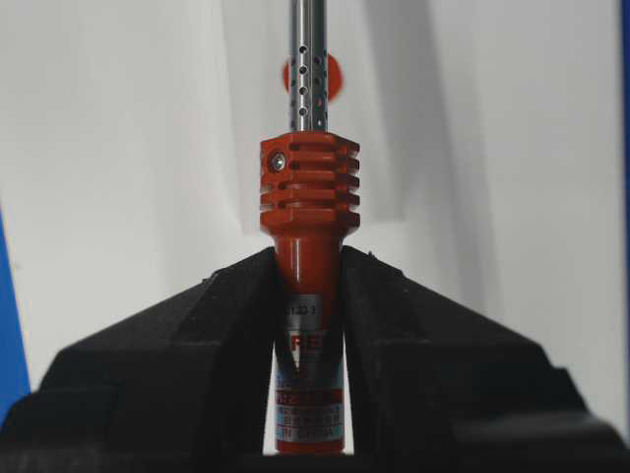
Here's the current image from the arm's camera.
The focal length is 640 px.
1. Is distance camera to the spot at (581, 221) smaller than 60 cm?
yes
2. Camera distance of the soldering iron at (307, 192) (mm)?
Around 145 mm.
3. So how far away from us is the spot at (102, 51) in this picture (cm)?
About 22 cm from the camera.
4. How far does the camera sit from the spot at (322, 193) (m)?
The depth is 0.15 m.
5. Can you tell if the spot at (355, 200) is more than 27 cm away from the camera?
no
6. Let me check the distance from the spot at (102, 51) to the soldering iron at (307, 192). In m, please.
About 0.11 m apart.
